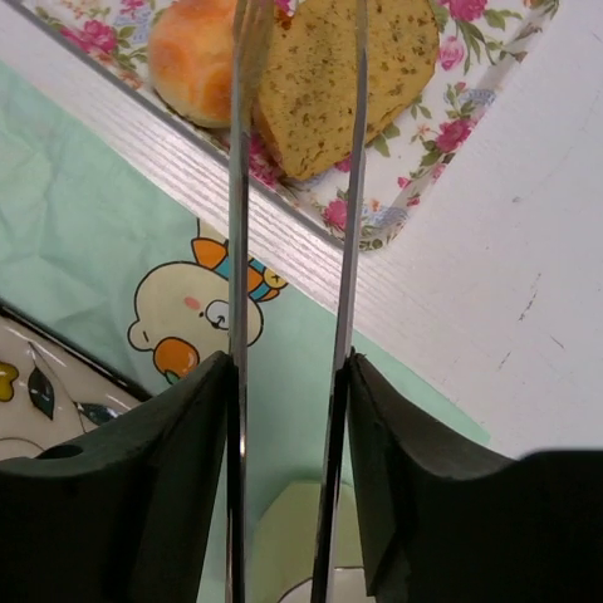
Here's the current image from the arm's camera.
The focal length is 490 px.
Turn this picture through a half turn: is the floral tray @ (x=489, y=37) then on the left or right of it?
left
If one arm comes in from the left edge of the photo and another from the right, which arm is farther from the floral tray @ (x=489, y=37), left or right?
left
